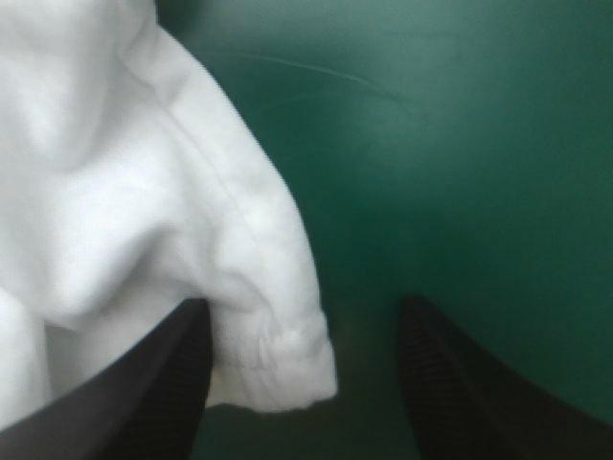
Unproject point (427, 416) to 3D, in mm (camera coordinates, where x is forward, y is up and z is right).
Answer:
(96, -42, 25)

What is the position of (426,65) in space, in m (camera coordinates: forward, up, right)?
(0.103, 0.030, 0.027)

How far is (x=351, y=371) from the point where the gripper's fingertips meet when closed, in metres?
0.017

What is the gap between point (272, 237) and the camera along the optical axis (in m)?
0.109

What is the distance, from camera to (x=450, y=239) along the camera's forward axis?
0.374 ft

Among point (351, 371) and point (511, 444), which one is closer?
point (511, 444)

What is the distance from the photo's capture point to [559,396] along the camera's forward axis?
126 mm

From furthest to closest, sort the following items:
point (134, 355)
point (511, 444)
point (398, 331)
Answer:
point (398, 331), point (134, 355), point (511, 444)

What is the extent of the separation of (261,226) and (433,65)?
2.04 inches

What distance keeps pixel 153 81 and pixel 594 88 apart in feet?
0.311

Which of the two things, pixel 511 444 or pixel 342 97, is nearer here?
pixel 511 444

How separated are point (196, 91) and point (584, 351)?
0.378 feet

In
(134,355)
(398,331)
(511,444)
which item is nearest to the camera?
(511,444)

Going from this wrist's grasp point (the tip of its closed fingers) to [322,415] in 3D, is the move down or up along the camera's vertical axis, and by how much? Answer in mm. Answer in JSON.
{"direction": "down", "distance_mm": 25}

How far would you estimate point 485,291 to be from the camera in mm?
118

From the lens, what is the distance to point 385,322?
0.121 m

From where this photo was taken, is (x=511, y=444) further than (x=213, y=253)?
No

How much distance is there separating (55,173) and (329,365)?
0.079 metres

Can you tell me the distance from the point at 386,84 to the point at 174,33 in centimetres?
4.7

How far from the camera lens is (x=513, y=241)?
0.374 feet

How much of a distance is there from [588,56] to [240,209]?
8.2cm

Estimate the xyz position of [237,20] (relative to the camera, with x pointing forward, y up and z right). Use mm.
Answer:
(101, 39, -14)

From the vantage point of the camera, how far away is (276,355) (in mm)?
116

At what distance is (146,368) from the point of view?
0.083 meters

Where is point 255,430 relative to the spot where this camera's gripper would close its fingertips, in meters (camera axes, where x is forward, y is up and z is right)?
(0.011, -0.030, -0.015)

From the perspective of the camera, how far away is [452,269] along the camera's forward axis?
116 millimetres

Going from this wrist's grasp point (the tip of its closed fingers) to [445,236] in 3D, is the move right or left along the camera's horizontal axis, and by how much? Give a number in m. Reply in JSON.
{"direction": "right", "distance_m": 0.033}
